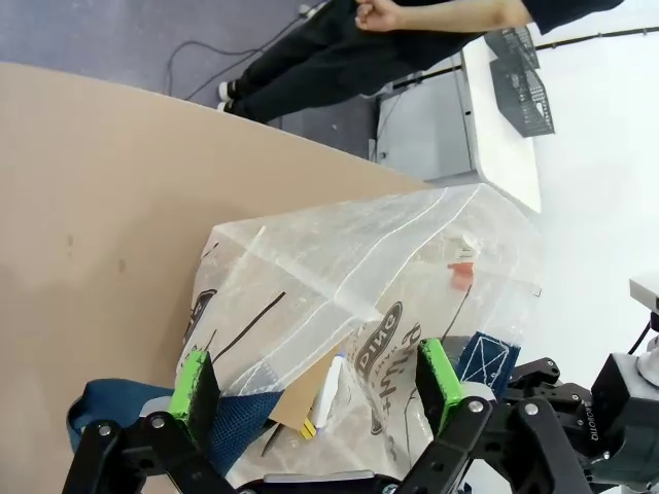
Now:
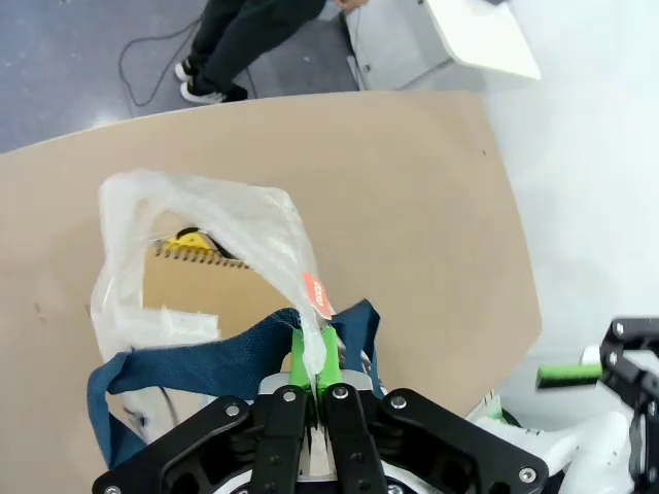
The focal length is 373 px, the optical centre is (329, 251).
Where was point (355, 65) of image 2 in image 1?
[374, 148]
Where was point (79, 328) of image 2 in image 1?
[104, 280]
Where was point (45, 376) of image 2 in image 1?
[47, 312]
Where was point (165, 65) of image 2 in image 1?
[210, 77]
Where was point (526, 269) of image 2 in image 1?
hidden
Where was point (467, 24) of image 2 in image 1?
[497, 146]
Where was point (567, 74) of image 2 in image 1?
[565, 216]
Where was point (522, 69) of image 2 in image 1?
[528, 200]
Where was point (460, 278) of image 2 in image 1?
hidden
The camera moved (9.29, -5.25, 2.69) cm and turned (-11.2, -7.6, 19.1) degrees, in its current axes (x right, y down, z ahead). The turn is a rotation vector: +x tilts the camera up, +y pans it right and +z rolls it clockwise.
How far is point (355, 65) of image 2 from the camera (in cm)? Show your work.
In image 1: (374, 148)
Lens distortion: too large to triangulate
Depth by eye ≈ 179.4 cm
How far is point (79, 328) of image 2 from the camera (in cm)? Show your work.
In image 1: (104, 280)
Lens distortion: too large to triangulate
Depth by eye ≈ 31.8 cm
